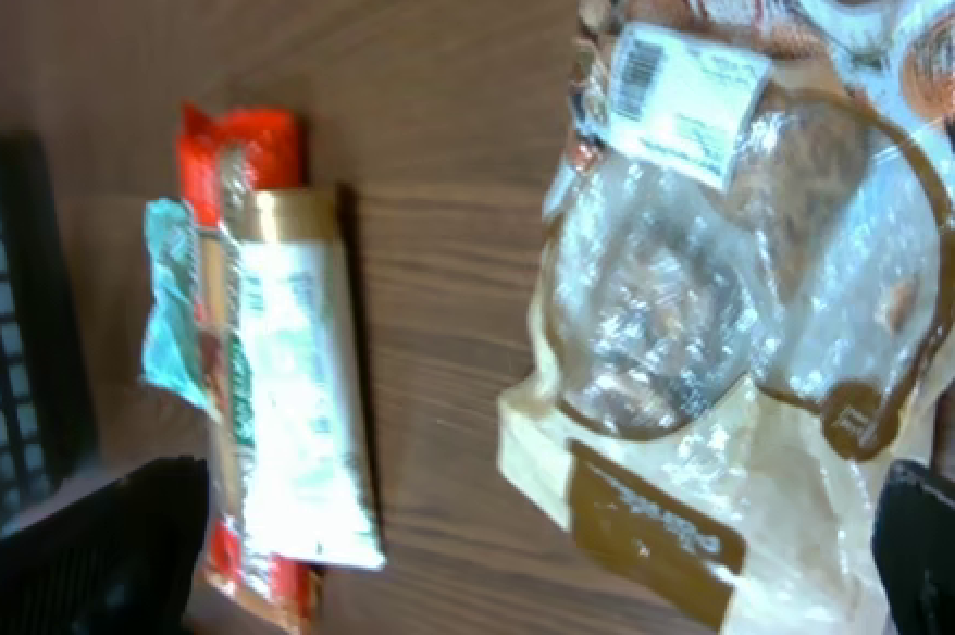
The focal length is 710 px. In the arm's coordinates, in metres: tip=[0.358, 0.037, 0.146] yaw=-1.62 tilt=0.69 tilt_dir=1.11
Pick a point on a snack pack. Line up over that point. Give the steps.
Snack pack: pixel (825, 144)
Where the gripper would land: (823, 304)
Gap right in the image ≈ -0.002 m
Gap up in the image ≈ 0.045 m
Image right, in the arm's axes = (cos(yaw), sin(yaw)) = (cos(-1.62), sin(-1.62)) = (-0.049, -0.999)
Image up, in the arm's axes = (-sin(yaw), cos(yaw)) = (0.999, -0.049)
Move = gap right × image right + gap up × image up = -0.002 × (-0.049, -0.999) + 0.045 × (0.999, -0.049) = (0.045, 0.000) m
Goal = tip + move = (0.358, 0.037) + (0.045, 0.000) = (0.403, 0.037) m
Distance to move = √(0.045² + 0.000²) = 0.045 m
Lined up already (within 0.02 m)? 0.045 ≥ 0.02, so no
